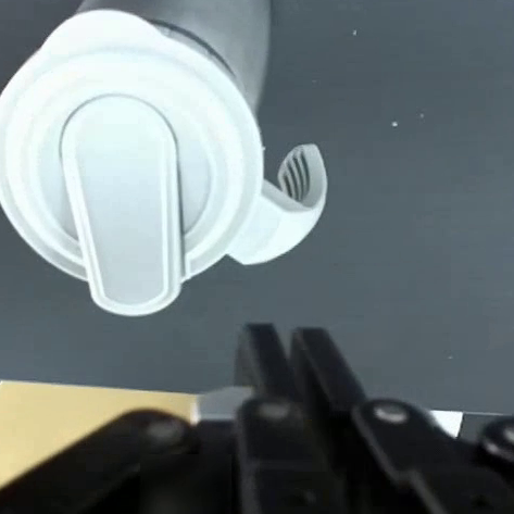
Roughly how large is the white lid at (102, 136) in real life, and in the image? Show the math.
Real size ≈ 8.7 cm
Edges: (21, 66), (229, 246)
Size in pixels = √((229 - 21)² + (246 - 66)²) = 275 px
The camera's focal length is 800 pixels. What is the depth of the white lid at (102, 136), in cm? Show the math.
Distance from the camera = focal length × real size / size in pixels = 800 × 8.7 / 275 = 25.3 cm
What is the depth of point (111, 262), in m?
0.258
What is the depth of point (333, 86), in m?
0.462
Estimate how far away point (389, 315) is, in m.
0.534
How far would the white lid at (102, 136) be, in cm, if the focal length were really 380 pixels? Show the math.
Distance from the camera = focal length × real size / size in pixels = 380 × 8.7 / 275 = 12.0 cm
